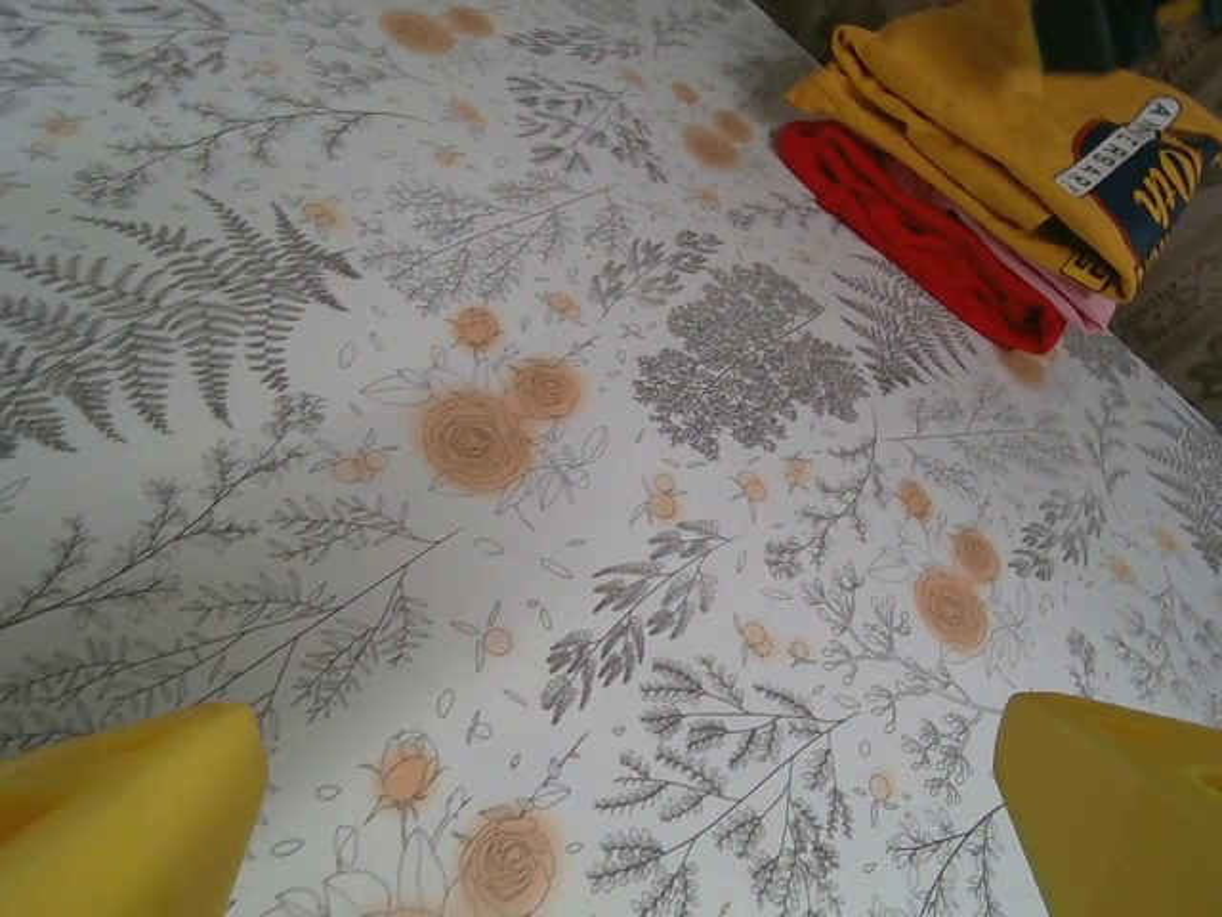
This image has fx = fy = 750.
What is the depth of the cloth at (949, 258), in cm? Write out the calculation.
True size: about 21.6 cm
Edge pixels: (787, 127), (1054, 343)
Size in pixels = sqrt((1054 - 787)^2 + (343 - 127)^2) = 343 px
Distance = focal length * true size / size in pixels = 750 * 21.6 / 343 = 47.2 cm
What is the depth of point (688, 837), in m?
0.231
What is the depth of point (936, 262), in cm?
46.2
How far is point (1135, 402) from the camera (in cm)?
50.1
